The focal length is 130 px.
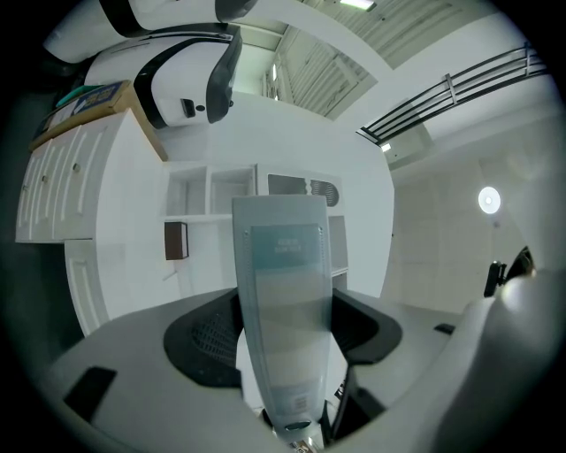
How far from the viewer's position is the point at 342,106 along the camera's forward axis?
3.888 feet

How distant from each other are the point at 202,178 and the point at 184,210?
0.724ft

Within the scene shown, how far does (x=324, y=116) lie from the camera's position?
1.377 metres

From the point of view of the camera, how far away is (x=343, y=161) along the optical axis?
1.338 meters

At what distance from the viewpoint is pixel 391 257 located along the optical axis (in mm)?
3175

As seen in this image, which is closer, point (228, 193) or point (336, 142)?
point (228, 193)

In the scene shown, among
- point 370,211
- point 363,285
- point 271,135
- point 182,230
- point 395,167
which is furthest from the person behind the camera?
point 395,167

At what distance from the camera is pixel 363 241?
1.332m

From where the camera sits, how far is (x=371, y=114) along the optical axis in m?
1.169

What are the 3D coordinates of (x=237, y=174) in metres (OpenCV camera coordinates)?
(-0.263, -0.287, 0.714)

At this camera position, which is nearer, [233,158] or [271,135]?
[233,158]

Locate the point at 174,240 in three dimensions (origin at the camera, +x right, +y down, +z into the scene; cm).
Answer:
(-55.6, 7.8, 57.0)

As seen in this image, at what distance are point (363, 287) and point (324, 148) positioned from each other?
5.196 ft

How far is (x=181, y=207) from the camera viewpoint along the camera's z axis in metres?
0.686

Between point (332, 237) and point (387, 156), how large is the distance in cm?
387.2

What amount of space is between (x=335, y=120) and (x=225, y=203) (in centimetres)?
164.5

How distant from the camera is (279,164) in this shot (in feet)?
3.290
